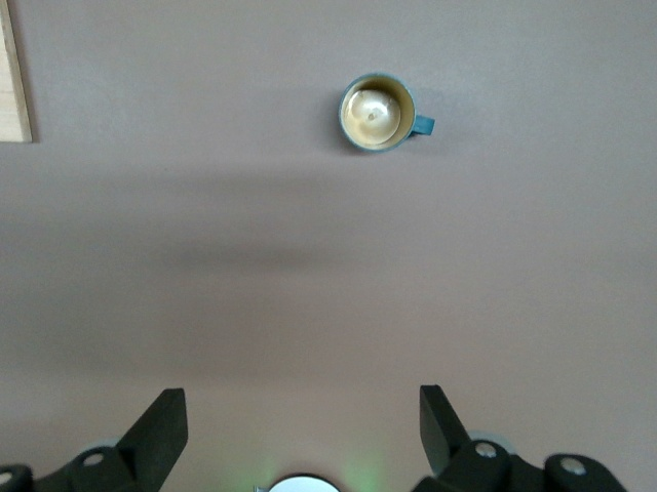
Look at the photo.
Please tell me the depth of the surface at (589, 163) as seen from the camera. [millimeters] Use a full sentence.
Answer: In camera coordinates, the surface at (589, 163) has a depth of 516 mm.
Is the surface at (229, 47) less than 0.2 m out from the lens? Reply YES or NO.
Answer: NO.
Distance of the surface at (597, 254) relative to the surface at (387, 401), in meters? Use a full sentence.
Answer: The actual distance between the surface at (387, 401) and the surface at (597, 254) is close to 0.379 m.
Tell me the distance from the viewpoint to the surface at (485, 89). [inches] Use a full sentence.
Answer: Looking through the camera, the surface at (485, 89) is about 19.6 in away.
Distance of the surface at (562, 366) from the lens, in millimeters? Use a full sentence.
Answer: The surface at (562, 366) appears at a camera distance of 602 mm.
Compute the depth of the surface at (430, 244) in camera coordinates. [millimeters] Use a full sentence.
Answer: In this image, the depth of the surface at (430, 244) is roughly 561 mm.
